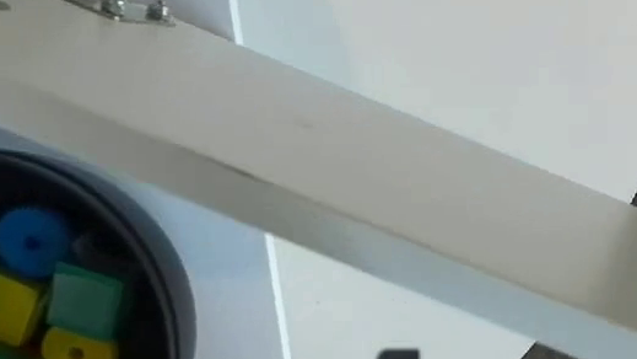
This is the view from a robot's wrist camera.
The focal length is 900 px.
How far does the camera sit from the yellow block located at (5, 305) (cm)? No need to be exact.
46 cm or so.
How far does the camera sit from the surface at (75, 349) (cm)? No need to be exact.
48 cm or so.
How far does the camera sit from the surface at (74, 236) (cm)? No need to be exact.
46 cm or so.
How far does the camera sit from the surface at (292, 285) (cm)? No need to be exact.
52 cm or so.
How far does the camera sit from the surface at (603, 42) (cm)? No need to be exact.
47 cm or so.
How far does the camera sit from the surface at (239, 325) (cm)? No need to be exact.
47 cm or so.
